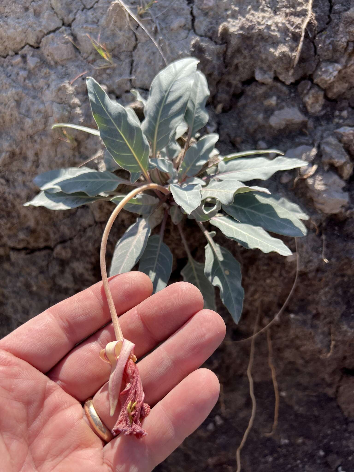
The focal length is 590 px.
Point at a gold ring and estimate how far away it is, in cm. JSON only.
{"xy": [96, 422], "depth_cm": 29.6}
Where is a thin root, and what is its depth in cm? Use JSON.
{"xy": [273, 384], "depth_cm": 38.1}
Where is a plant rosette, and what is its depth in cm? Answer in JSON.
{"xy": [180, 196], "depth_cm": 31.0}
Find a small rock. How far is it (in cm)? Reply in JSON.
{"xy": [327, 191], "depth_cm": 35.4}
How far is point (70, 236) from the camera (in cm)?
37.9
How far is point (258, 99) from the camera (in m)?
0.37
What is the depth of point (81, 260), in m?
0.38
